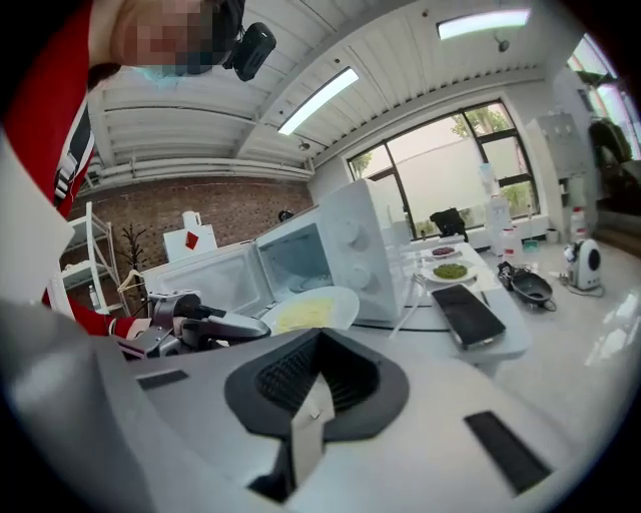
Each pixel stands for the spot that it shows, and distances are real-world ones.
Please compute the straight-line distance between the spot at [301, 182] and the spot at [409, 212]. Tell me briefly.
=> I'd say 2.22 m.
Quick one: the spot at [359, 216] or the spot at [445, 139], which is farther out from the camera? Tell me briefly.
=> Probably the spot at [445, 139].
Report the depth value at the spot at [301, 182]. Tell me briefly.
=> 3.08 m, roughly.
